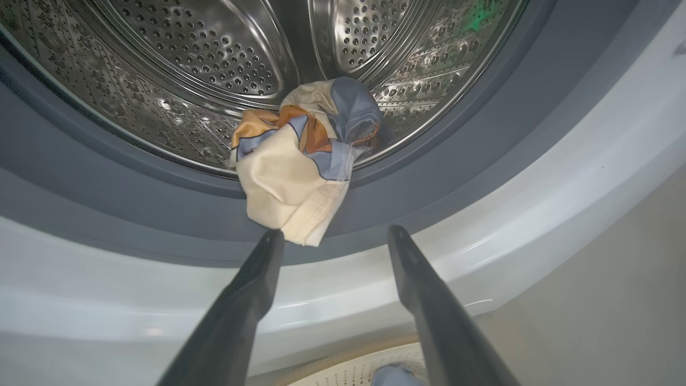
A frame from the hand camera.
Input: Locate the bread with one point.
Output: I can't see the bread here.
Input: How far is the spot at pixel (68, 224) to the drum @ (203, 59)? Answer in a sentence.
Output: In the real scene, the spot at pixel (68, 224) and the drum @ (203, 59) are separated by 0.382 m, point to point.
Input: Give me the depth of the spot at pixel (468, 292). Answer in a sentence.
Output: From where the picture was taken, the spot at pixel (468, 292) is about 0.291 m away.
Input: Can you see the gasket? Write 1 for yes and 0 for no.
Output: 1
